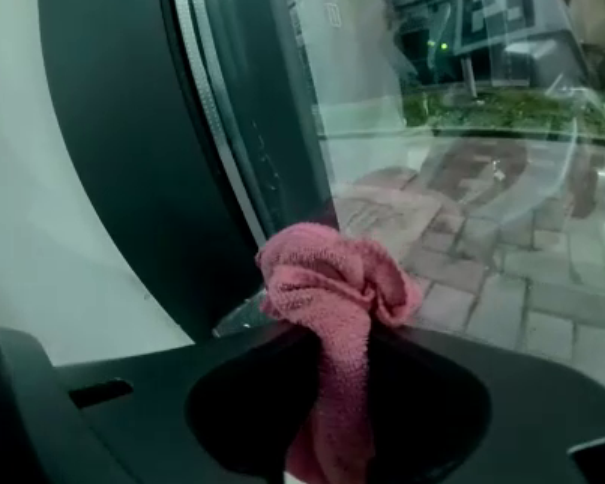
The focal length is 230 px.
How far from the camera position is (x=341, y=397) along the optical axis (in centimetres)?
9.7

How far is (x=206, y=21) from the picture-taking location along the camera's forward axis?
0.119 metres

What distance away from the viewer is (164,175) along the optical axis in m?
0.148

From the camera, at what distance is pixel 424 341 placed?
0.071 meters

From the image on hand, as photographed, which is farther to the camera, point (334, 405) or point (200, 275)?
point (200, 275)

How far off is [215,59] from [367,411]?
24.0 cm

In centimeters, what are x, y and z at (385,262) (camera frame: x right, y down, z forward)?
(3.6, 1.0, 9.5)

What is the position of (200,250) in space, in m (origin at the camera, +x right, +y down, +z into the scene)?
(-0.082, 0.008, 0.181)

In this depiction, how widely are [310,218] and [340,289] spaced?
0.160 meters

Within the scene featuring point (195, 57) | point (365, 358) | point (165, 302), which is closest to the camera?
point (365, 358)

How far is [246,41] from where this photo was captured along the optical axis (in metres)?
0.146

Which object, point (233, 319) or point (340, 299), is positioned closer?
point (340, 299)

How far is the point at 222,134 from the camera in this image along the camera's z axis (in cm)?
16.0

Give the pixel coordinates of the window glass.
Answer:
(547, 217)

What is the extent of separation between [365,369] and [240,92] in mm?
203

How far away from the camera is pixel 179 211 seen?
162mm

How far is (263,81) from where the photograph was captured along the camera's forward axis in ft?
0.557

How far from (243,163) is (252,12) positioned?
136mm
